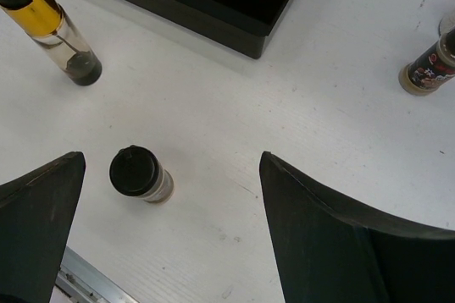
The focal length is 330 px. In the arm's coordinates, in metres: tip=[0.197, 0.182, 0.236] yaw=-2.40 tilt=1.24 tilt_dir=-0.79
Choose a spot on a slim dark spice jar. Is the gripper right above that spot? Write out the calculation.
Slim dark spice jar: pixel (423, 76)
Going straight down, the gripper lands at: (201, 209)
Offset right in the picture: about 0.233 m
Offset up in the picture: about 0.130 m
Picture right, in the arm's axes = (cos(yaw), sin(yaw)) = (cos(-2.40), sin(-2.40)) = (-0.737, -0.675)
Picture up, in the arm's axes = (-sin(yaw), cos(yaw)) = (0.675, -0.737)
Move = offset right * picture right + offset up * picture up = 0.233 * (-0.737, -0.675) + 0.130 * (0.675, -0.737) = (-0.084, -0.253) m
Goal = tip + move = (0.197, 0.182) + (-0.084, -0.253) = (0.113, -0.071) m
Distance to move = sqrt((-0.084)^2 + (-0.253)^2) = 0.267 m
Lined up (within 0.02 m)? 0.267 >= 0.02, so no
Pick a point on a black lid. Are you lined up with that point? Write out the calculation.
Black lid: pixel (135, 169)
Going straight down, the gripper lands at: (201, 209)
Offset right in the picture: about -0.048 m
Offset up in the picture: about 0.021 m
Picture right, in the arm's axes = (cos(yaw), sin(yaw)) = (cos(-2.40), sin(-2.40)) = (-0.737, -0.675)
Picture up, in the arm's axes = (-sin(yaw), cos(yaw)) = (0.675, -0.737)
Move = offset right * picture right + offset up * picture up = -0.048 * (-0.737, -0.675) + 0.021 * (0.675, -0.737) = (0.050, 0.017) m
Goal = tip + move = (0.197, 0.182) + (0.050, 0.017) = (0.247, 0.199) m
Distance to move = sqrt(0.050^2 + 0.017^2) = 0.053 m
Lined up (within 0.02 m)? 0.053 >= 0.02, so no
